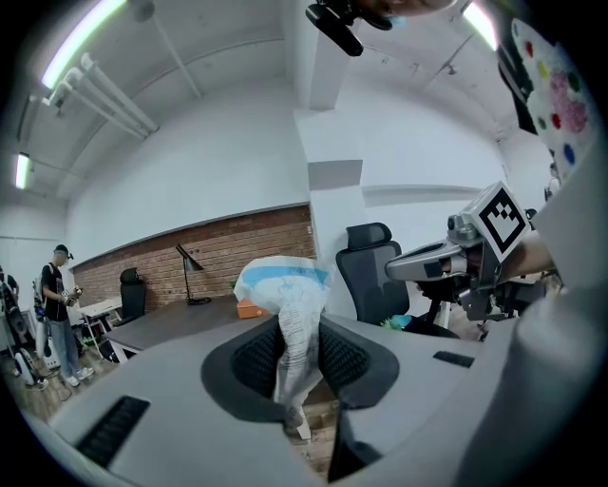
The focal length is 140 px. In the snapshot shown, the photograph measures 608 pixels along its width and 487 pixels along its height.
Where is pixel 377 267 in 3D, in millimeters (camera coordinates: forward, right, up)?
(909, 514, -168)

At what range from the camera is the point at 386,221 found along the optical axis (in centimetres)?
126.1

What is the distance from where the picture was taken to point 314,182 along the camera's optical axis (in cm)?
100.9

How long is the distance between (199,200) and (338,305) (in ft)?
4.731

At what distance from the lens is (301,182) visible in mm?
1102

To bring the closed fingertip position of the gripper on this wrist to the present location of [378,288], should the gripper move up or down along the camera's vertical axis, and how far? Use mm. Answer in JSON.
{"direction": "down", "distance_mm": 253}

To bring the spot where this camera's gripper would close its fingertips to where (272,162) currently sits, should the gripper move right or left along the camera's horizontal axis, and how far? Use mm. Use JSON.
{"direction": "left", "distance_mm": 261}

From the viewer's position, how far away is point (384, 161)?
113.3 cm

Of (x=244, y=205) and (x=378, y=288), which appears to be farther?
(x=244, y=205)

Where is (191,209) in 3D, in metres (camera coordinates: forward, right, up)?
(1.056, -0.972, 0.294)

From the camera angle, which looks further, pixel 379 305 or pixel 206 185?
pixel 206 185

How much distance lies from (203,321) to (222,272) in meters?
0.553

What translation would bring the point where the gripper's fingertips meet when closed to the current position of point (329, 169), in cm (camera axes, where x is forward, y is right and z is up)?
(84.0, 18.2, 57.9)

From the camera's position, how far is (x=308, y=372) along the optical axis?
0.311 feet

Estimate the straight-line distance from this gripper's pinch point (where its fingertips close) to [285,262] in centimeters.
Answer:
4.4

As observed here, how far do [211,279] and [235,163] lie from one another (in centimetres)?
107.2

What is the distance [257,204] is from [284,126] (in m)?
0.791

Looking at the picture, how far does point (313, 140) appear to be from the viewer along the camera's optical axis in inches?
35.44

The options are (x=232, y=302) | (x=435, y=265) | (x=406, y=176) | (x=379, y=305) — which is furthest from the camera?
(x=406, y=176)

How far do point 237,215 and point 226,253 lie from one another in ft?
1.196

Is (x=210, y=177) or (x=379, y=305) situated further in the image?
(x=210, y=177)

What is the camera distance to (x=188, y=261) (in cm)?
102.7

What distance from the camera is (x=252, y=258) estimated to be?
1.219 metres

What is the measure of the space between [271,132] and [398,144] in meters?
1.287

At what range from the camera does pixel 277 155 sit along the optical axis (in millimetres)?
1094

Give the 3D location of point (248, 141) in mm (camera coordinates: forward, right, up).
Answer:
(1082, -485, 916)

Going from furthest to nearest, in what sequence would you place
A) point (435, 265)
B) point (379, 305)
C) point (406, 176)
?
point (406, 176)
point (379, 305)
point (435, 265)
